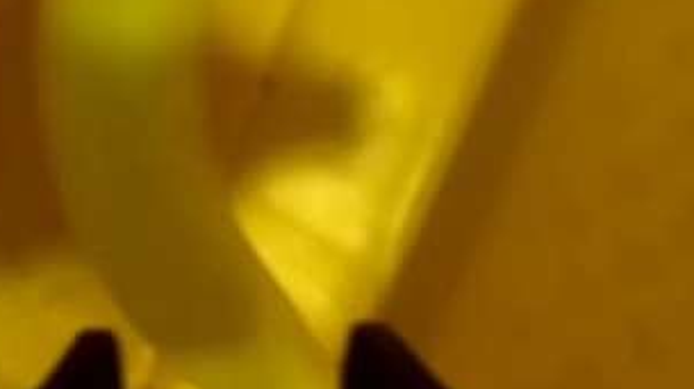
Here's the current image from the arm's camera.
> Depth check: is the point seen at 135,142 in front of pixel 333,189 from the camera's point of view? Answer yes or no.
Yes
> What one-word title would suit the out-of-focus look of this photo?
Blurry
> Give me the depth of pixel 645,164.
173 mm
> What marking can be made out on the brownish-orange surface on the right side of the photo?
It has faint, blurry darker spots.
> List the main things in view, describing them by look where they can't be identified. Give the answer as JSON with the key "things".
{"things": ["two dark gripper tips", "blurry curved olive-green shape", "bright yellow area", "brownish-orange surface"]}
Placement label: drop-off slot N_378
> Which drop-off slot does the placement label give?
The placement label gives drop-off slot N_378.
